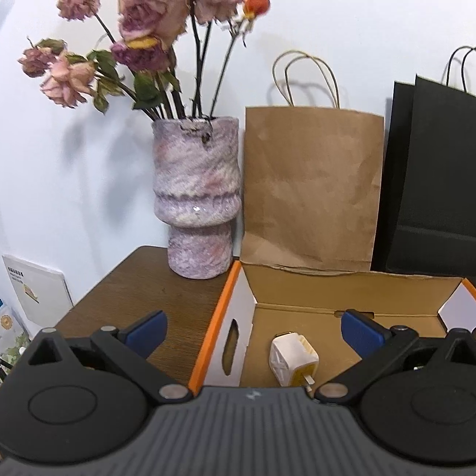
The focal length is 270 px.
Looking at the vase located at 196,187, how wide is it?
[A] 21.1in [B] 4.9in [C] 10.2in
[B]

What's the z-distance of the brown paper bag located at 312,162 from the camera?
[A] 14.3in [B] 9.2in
[A]

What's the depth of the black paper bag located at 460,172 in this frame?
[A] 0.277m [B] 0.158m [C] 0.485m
[A]

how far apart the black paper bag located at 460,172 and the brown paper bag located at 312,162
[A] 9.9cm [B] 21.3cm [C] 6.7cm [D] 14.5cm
[B]

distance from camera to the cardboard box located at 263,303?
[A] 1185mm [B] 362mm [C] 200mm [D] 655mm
[B]

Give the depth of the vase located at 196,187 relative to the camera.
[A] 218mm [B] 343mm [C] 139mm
[B]

